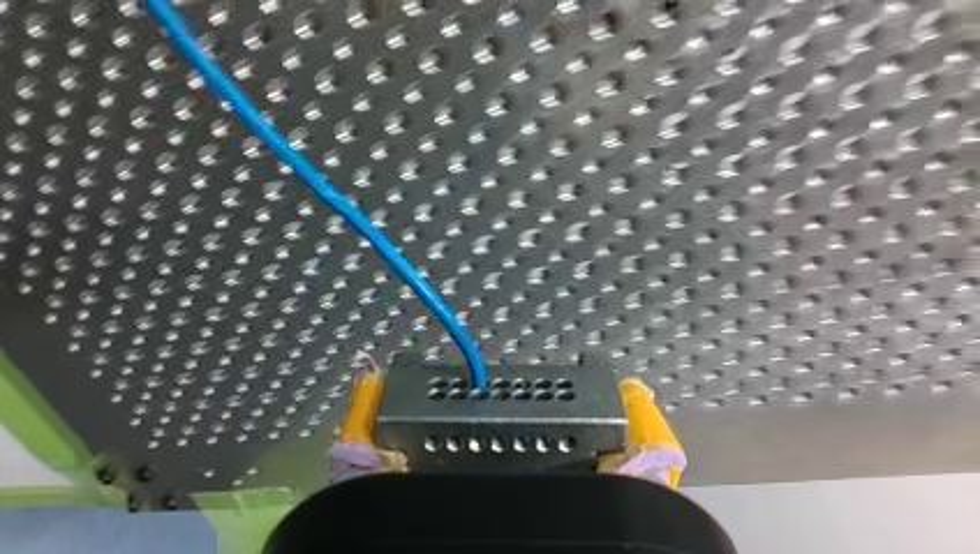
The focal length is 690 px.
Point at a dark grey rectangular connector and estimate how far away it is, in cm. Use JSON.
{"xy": [535, 423], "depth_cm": 11.3}
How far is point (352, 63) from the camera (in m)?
0.250
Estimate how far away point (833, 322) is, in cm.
30.2
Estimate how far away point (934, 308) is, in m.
0.293
